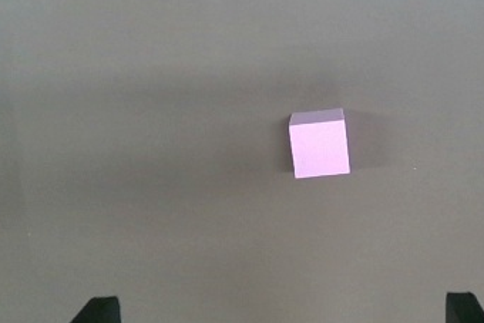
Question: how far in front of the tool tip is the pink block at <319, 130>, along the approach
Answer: Around 0.430 metres forward.

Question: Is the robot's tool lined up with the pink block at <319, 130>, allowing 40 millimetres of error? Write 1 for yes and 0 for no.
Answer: 1

